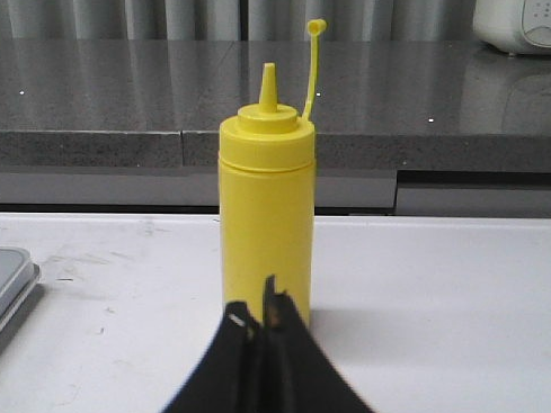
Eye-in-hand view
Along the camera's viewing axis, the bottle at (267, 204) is 33.3 cm out.
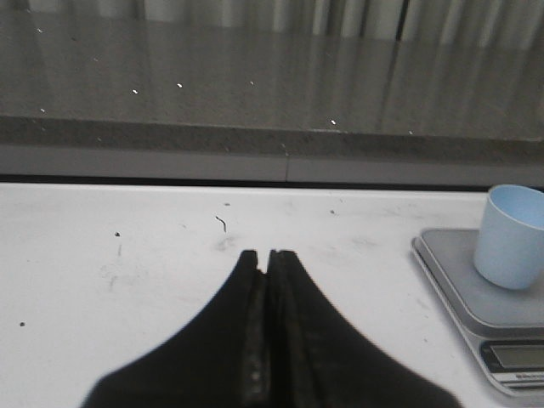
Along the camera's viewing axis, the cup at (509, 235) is 38.8 cm out.
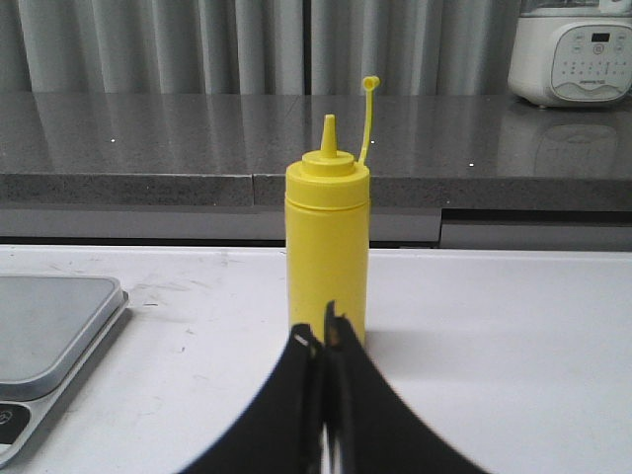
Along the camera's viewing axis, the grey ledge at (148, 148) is 68.1 cm out.
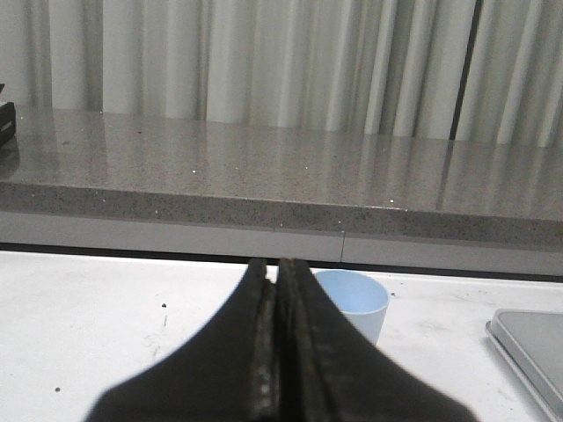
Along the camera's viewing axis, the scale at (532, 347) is 40.5 cm out.
